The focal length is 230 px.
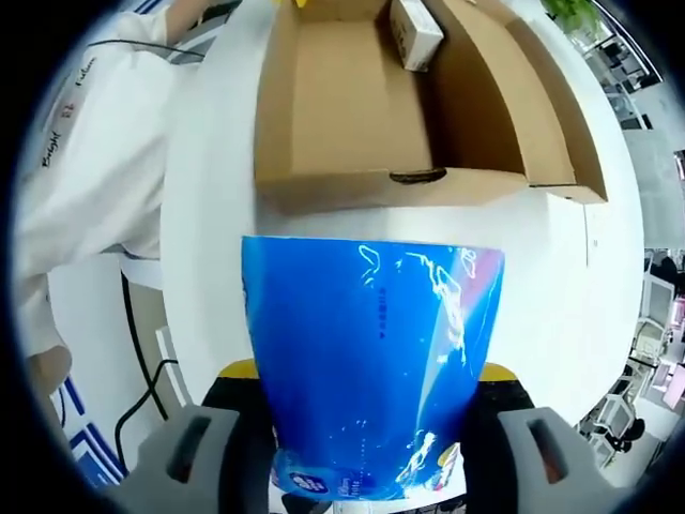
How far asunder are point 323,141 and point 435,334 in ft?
0.586

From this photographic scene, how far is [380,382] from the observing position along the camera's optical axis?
0.211 ft

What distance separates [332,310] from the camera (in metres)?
0.069

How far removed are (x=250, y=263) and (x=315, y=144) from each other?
5.76 inches

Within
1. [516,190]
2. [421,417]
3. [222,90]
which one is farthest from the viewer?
[222,90]

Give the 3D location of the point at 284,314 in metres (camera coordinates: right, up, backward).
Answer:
(-0.025, -0.017, -0.069)

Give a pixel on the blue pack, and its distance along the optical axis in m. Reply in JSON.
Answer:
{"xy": [369, 364], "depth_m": 0.065}

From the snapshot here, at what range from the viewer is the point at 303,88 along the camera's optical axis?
172 mm

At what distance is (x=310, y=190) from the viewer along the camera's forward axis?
0.360 feet

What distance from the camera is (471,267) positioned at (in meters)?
0.070

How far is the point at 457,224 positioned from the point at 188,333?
295 mm

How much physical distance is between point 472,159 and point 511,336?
198 mm

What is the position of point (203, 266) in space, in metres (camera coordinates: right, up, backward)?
(-0.150, -0.005, -0.178)

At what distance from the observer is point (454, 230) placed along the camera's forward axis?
0.197 metres

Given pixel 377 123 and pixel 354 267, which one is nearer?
pixel 354 267

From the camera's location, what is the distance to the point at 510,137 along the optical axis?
107 mm

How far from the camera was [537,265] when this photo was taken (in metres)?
0.208

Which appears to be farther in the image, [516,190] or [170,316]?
[170,316]
